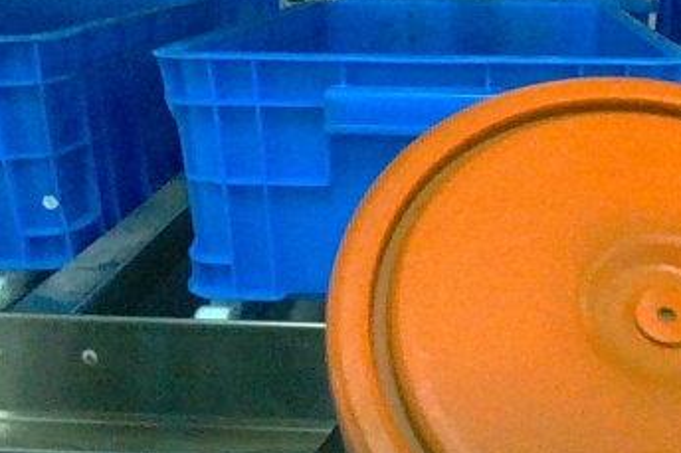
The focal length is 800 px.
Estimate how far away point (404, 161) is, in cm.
6.6
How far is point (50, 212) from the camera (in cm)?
54.9
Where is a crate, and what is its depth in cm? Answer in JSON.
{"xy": [293, 105], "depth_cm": 46.9}
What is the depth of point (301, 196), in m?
0.497
